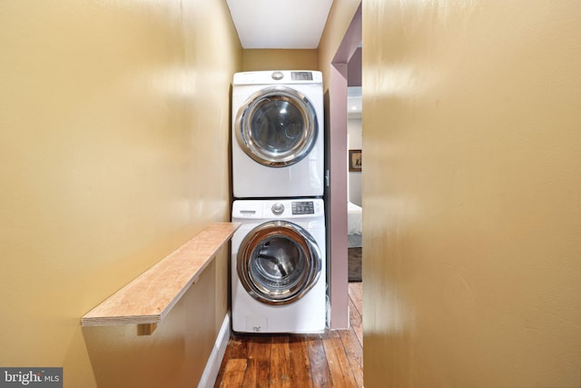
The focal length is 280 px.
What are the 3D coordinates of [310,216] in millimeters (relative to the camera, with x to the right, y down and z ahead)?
(147, 171, 2135)

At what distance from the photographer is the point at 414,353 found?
867mm

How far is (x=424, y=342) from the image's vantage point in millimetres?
807

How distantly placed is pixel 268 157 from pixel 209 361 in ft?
4.52

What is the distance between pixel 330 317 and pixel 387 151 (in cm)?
168

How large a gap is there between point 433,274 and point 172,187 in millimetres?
939

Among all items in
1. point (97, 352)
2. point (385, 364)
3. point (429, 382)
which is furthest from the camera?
point (385, 364)

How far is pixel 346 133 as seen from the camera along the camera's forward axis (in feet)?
7.47

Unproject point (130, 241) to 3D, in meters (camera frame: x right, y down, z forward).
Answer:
(-0.46, 0.13, 0.81)

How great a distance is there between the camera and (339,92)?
2.20m

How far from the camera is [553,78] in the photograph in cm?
42

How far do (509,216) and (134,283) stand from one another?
2.91ft

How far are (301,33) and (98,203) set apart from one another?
7.81 ft

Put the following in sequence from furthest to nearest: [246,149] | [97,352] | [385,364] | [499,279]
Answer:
[246,149]
[385,364]
[97,352]
[499,279]

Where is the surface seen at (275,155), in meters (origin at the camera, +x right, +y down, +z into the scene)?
(-0.11, -0.29, 2.17)

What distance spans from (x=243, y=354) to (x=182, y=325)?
1.02 m

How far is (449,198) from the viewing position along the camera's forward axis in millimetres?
681

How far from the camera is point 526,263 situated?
0.47 metres

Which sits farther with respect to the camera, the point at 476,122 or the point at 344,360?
the point at 344,360

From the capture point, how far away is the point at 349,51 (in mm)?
1971

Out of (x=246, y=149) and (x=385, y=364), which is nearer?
(x=385, y=364)

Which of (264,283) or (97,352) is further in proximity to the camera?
(264,283)

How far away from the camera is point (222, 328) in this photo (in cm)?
203
